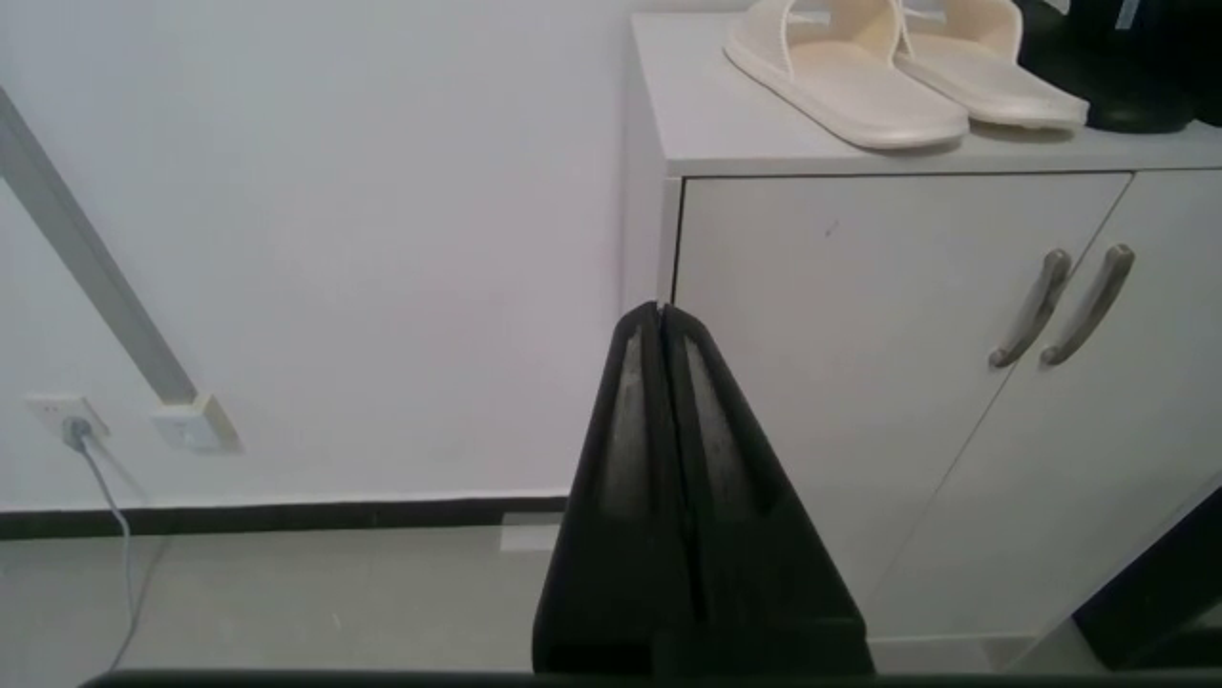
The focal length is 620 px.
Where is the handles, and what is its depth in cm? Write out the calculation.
Pixel: (1032, 304)
Opposite edges: (1001, 368), (1066, 253)
Apparent size = √((1066 − 1001)² + (368 − 253)²) = 132 px
True size ≈ 9.5 cm
Depth = focal length × true size / apparent size = 620 × 9.5 / 132 = 44.6 cm
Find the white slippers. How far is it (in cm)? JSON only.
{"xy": [898, 67], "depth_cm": 41.8}
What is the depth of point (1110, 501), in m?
0.61
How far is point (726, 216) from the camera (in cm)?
36.7
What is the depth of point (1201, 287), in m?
0.44
